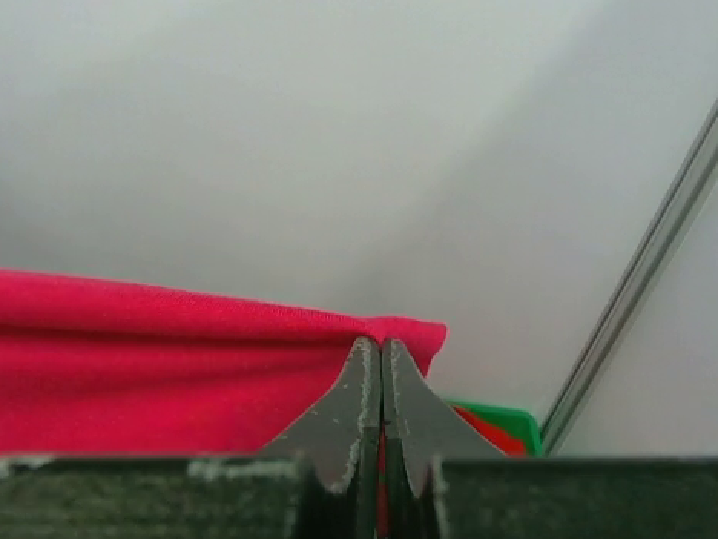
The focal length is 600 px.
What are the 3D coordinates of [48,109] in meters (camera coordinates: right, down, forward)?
(-0.336, -0.173, 0.664)

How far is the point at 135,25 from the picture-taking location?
1.976 feet

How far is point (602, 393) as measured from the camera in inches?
29.98

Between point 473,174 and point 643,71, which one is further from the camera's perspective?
point 473,174

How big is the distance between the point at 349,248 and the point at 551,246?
0.795 ft

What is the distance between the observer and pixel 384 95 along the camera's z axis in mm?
619

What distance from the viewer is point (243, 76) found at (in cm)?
62.1

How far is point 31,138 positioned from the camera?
68.8cm

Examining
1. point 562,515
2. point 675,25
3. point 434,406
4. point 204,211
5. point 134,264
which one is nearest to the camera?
point 562,515

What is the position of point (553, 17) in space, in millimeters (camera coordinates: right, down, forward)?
(184, -238, 559)

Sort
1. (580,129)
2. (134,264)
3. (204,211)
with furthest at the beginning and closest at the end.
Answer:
(134,264)
(204,211)
(580,129)

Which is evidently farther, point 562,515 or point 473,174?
point 473,174

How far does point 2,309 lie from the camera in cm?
15.8

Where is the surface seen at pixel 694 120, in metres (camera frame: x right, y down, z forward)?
(0.345, -0.153, 0.599)

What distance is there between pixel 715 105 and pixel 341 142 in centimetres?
38.7

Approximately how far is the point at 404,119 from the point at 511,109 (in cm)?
11.1

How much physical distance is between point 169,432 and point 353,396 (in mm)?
89

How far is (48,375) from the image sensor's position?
0.168m

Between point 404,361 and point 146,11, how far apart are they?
58.1 centimetres

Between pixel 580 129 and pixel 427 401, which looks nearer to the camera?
pixel 427 401

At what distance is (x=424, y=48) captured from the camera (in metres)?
0.588

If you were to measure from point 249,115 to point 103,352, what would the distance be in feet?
1.697

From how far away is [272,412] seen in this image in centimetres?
16.8
